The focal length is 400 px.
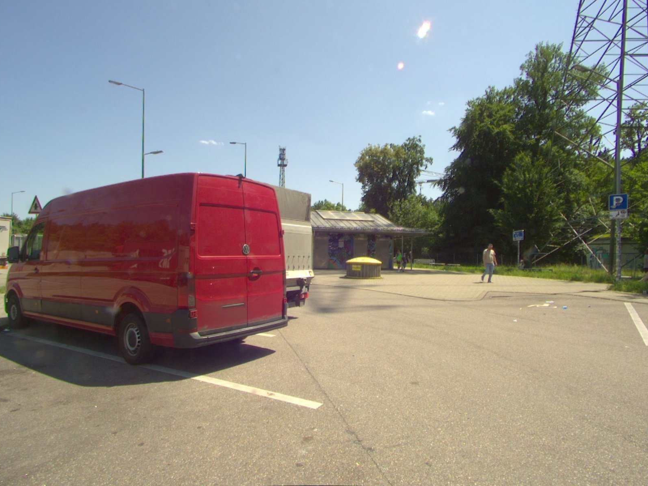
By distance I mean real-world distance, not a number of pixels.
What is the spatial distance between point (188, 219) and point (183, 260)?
19.5 inches

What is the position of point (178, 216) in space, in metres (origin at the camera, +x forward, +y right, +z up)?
(4.99, -1.84, 0.33)

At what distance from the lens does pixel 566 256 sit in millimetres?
50868

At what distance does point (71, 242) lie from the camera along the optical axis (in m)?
6.56

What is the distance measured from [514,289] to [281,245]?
43.6ft

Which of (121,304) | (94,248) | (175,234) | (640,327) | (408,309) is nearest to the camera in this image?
(175,234)

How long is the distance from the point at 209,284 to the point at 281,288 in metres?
1.36

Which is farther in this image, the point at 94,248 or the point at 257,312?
the point at 94,248

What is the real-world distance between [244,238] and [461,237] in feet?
171

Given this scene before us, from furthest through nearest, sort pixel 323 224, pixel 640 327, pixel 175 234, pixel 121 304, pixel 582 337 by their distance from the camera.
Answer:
pixel 323 224, pixel 640 327, pixel 582 337, pixel 121 304, pixel 175 234

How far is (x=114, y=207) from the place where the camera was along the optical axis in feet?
19.3

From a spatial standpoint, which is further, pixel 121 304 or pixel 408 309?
pixel 408 309

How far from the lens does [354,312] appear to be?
34.1 feet

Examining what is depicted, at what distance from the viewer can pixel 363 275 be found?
20.8 metres

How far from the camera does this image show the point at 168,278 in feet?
16.2

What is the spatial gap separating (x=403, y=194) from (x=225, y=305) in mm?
59147

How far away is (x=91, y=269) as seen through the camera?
237 inches

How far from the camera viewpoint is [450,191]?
183ft

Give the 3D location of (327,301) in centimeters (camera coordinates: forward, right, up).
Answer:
(1254, 9, -179)

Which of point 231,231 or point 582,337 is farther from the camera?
point 582,337

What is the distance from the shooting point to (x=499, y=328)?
8069mm

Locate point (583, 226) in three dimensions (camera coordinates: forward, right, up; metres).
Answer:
(41.29, 26.38, 1.59)

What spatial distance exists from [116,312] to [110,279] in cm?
47
